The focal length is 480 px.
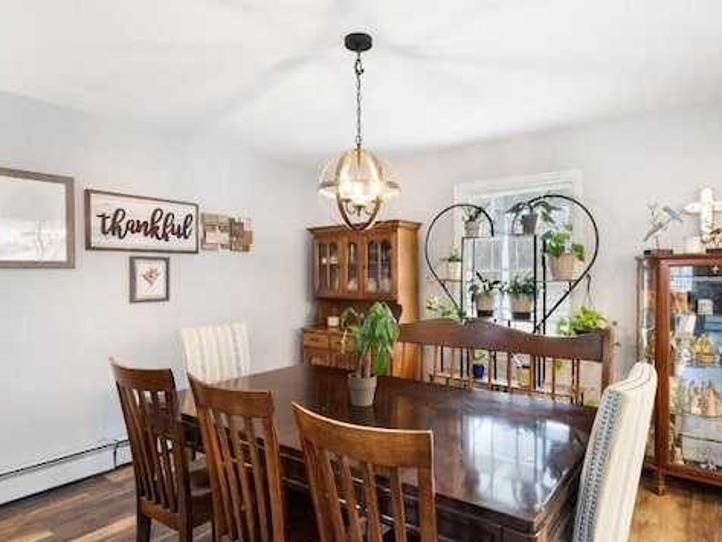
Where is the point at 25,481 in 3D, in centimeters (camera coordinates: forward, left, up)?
(291, 200, -126)

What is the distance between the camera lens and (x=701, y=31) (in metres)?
2.09

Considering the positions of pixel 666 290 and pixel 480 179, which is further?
pixel 480 179

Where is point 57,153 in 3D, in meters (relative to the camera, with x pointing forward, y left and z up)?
(3.06, 1.89, 0.73)

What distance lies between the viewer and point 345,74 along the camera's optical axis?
2571mm

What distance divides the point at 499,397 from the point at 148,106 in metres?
2.75

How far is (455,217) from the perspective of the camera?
4054mm

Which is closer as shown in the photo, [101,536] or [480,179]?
[101,536]

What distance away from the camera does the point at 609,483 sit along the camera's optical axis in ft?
4.26

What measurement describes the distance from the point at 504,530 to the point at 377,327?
95 centimetres

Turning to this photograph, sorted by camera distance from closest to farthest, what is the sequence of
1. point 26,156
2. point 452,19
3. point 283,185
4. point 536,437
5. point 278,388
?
point 536,437
point 452,19
point 278,388
point 26,156
point 283,185

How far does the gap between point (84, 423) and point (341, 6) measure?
2.96 metres

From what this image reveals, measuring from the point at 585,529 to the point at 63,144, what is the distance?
11.3 feet

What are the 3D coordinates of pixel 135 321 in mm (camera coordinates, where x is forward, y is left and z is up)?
(3421, 1586, -356)

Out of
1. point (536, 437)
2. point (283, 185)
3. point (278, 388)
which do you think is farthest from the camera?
point (283, 185)

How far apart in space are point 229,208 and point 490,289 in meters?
2.22

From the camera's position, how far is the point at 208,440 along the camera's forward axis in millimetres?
1623

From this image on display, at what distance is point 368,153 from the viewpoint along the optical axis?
223 centimetres

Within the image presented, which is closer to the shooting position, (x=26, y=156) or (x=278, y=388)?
(x=278, y=388)

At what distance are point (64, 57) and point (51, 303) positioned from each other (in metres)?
1.47

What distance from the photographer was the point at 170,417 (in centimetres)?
176

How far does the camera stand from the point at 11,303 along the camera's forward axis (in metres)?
2.88

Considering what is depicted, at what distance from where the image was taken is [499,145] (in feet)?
12.5
